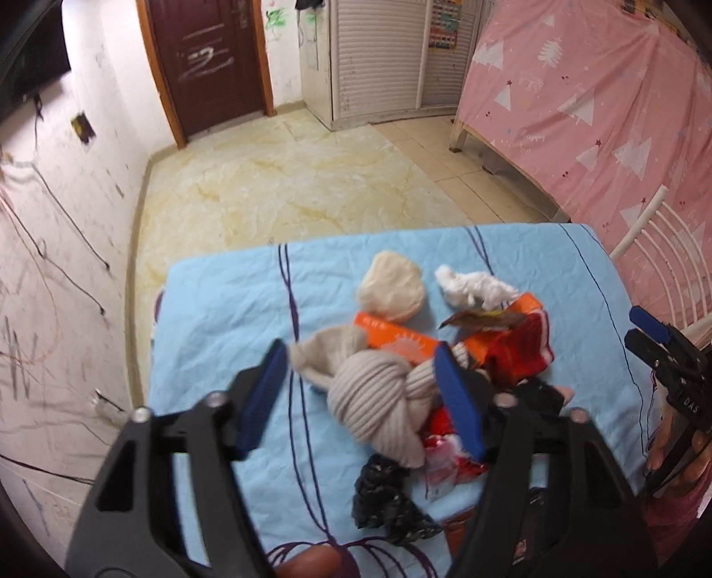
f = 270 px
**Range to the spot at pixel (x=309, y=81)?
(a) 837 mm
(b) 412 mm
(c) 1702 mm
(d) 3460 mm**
(c)

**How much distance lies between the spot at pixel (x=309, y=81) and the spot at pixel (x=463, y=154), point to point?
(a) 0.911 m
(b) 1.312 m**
(b)

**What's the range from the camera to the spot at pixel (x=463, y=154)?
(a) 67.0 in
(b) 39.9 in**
(a)

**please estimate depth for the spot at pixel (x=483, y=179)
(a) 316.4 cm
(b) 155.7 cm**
(b)

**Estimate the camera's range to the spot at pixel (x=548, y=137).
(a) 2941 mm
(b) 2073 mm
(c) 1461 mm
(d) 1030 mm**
(d)

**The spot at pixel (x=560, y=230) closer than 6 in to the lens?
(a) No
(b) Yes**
(a)

